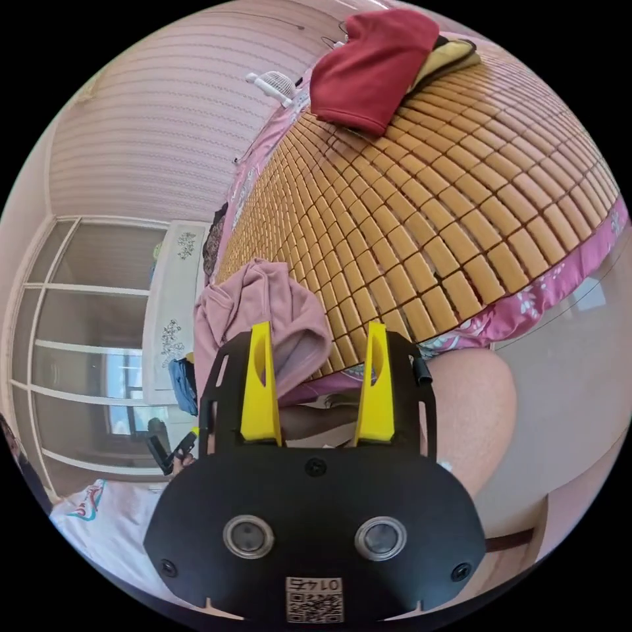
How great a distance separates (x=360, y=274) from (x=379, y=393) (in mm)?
158

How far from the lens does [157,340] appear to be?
108.6 centimetres

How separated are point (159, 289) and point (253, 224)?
1303 mm

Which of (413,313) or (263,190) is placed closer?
(413,313)

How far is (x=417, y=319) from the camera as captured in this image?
0.492 ft

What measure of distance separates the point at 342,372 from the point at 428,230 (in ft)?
0.639

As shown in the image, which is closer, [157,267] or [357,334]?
[357,334]

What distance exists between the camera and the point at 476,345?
0.131 m

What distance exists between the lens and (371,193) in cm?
18.8

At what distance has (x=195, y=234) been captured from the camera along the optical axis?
5.187ft

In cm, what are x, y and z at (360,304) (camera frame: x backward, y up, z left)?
(-20.0, 2.0, -4.9)

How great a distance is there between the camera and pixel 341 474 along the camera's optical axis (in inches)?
1.63

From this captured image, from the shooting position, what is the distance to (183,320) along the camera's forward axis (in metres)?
1.252

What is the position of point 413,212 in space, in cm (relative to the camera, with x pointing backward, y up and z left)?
(-15.0, 10.9, -9.7)

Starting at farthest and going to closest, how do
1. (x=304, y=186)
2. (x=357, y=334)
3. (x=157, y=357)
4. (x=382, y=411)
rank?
(x=157, y=357) > (x=304, y=186) > (x=357, y=334) > (x=382, y=411)

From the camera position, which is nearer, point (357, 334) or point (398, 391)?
point (398, 391)

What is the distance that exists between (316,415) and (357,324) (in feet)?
1.855

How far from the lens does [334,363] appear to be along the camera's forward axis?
0.232 meters

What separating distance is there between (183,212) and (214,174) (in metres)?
0.581

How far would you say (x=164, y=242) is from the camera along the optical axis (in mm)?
1379

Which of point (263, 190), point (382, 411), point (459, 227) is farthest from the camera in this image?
point (263, 190)

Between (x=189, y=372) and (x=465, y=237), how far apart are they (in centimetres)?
103.2

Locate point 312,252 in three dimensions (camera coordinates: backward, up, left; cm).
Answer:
(-27.4, 10.8, 0.6)
